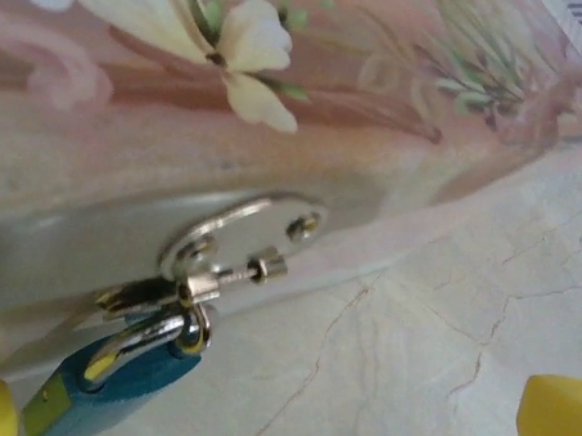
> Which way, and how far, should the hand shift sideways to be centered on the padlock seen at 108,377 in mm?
25mm to the left
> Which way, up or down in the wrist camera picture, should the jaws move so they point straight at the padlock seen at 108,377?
Up
